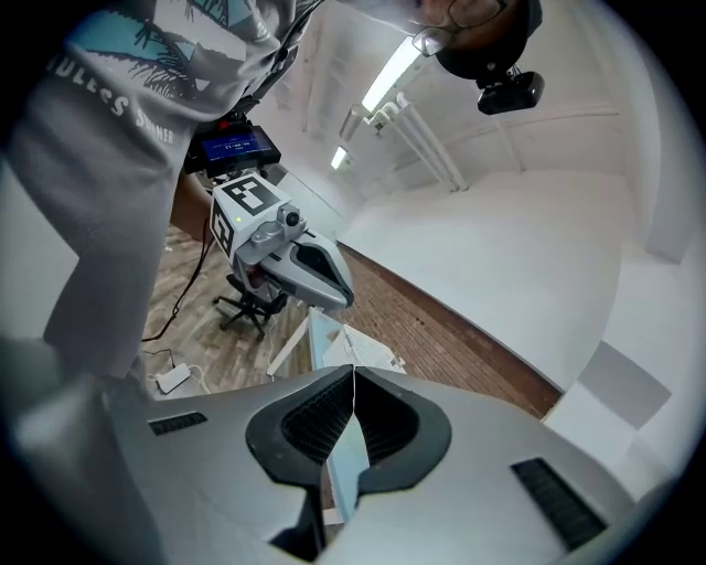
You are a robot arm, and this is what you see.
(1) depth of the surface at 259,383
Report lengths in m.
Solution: approximately 1.127 m
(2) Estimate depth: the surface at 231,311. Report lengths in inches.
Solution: approximately 60.3 in
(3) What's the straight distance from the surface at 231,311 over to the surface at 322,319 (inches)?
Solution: approximately 44.5 in
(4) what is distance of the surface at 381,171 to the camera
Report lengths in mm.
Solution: approximately 2999 mm
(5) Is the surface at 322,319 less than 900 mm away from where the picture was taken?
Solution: nope
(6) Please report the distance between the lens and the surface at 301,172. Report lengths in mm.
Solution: approximately 3961 mm
